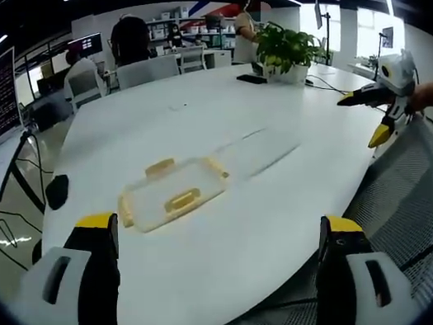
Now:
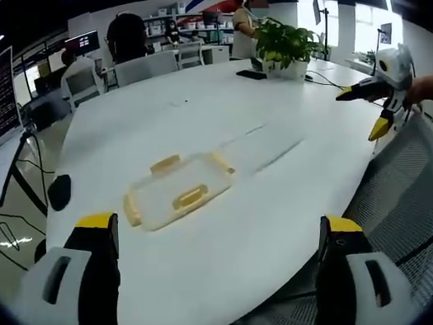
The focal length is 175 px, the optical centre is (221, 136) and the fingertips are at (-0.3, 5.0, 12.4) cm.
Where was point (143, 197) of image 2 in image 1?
[137, 199]
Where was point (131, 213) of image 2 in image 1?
[124, 214]
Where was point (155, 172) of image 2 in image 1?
[150, 175]
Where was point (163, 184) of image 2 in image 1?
[158, 186]
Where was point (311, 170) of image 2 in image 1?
[308, 175]
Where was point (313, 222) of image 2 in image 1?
[311, 225]
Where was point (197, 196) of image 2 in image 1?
[189, 199]
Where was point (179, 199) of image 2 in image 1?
[171, 202]
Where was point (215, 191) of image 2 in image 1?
[208, 195]
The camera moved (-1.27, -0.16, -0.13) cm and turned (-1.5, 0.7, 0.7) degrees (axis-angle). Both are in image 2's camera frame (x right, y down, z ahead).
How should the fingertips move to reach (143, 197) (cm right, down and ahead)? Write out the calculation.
Same point in image 1: (137, 199)
Lens distortion: too large to triangulate
Depth ≈ 27.1 cm
Right of the camera ≈ -13.6 cm
Down from the camera ≈ 10.8 cm
Offset = (right, down, depth) - fingertips = (-13.6, 10.8, 27.1) - (-0.3, 5.0, 12.4) = (-13.3, 5.8, 14.7) cm
Between the fingers? no
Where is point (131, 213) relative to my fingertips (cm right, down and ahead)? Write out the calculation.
Same point in image 1: (124, 214)
Lens distortion: too large to triangulate
Depth ≈ 23.8 cm
Right of the camera ≈ -14.6 cm
Down from the camera ≈ 12.5 cm
Offset = (right, down, depth) - fingertips = (-14.6, 12.5, 23.8) - (-0.3, 5.0, 12.4) = (-14.3, 7.5, 11.4) cm
Between the fingers? no
